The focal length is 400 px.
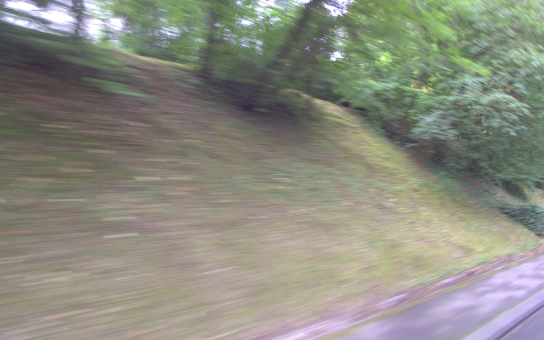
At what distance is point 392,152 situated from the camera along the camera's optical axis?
1203 centimetres

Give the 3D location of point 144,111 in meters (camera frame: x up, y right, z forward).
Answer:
(0.97, -2.19, 6.76)

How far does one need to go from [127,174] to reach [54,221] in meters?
1.31

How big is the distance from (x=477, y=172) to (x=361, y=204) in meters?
9.08

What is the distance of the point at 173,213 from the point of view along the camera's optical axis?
474 centimetres

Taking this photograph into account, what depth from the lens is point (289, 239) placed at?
537 centimetres

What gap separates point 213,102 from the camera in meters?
8.70

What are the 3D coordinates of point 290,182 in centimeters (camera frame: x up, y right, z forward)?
(-22, 30, 689)

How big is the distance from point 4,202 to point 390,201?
6.88 m

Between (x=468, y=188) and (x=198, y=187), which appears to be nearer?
(x=198, y=187)

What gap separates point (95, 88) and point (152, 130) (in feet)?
4.32

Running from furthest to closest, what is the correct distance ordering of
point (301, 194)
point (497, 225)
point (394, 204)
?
1. point (497, 225)
2. point (394, 204)
3. point (301, 194)

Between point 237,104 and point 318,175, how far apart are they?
107 inches

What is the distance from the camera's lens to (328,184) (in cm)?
753

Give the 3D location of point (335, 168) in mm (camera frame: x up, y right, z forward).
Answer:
(16, 1304, 8438)

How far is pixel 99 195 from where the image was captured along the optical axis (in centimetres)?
445

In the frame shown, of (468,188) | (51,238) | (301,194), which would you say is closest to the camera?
(51,238)

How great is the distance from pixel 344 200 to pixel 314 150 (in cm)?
184

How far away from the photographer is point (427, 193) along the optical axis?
10214 mm

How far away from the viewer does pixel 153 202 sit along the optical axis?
477cm

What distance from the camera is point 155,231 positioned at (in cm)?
430

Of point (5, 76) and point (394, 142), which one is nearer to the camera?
point (5, 76)

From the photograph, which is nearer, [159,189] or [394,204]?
[159,189]
